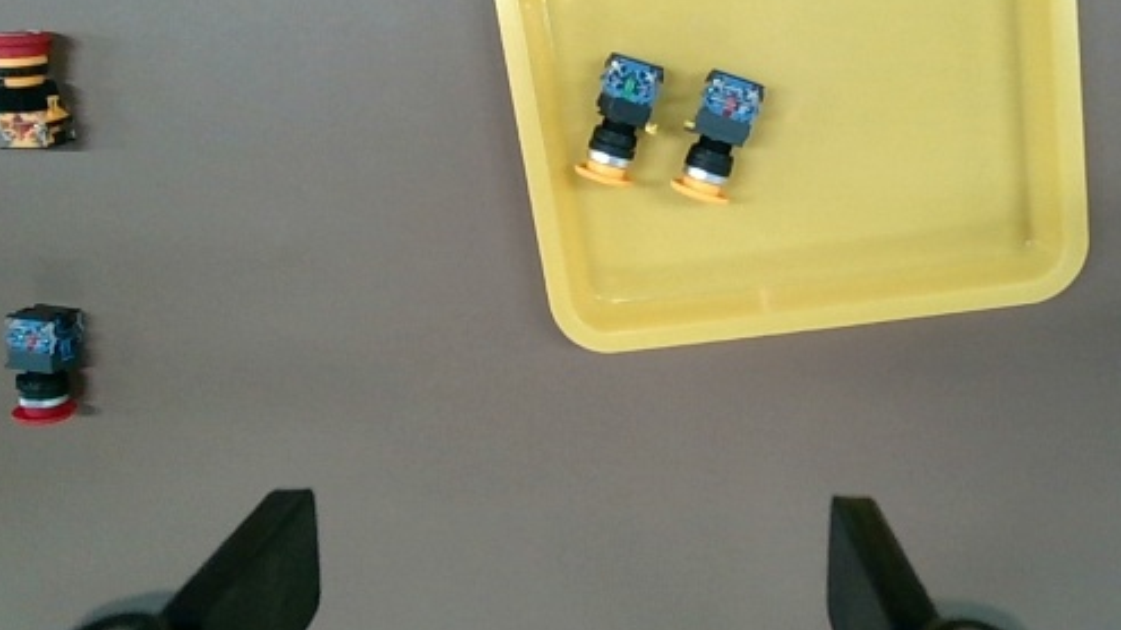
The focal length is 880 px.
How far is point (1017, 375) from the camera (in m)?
0.575
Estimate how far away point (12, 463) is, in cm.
65.0
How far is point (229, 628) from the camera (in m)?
0.117
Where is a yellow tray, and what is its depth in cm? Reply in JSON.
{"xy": [895, 7], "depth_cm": 53.2}
